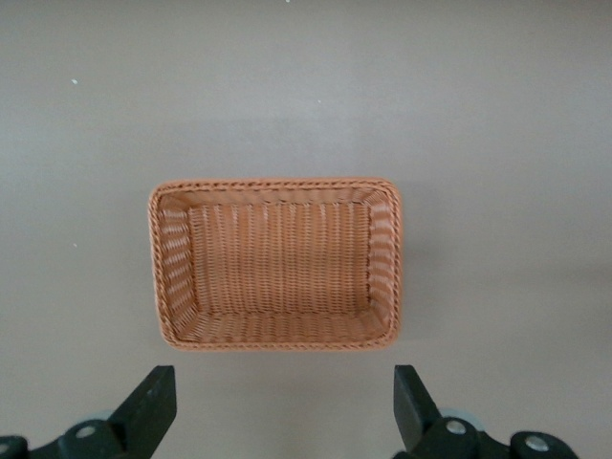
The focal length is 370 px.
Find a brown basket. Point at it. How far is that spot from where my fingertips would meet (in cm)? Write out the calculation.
Where the fingertips would meet: pixel (285, 373), depth ≈ 16.4 cm
Brown basket: pixel (269, 263), depth ≈ 56.5 cm
Forward = object depth − fingertip depth = 56.5 − 16.4 = 40.1 cm
Right of the fingertips ≈ -5.0 cm
Down from the fingertips ≈ -1.7 cm
Distance = √(forward² + right² + down²) = √(40.1² + (-5.0)² + (-1.7)²) = 40.4 cm
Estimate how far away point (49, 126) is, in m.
0.54
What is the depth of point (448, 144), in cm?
53.4
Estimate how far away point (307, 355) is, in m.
0.58
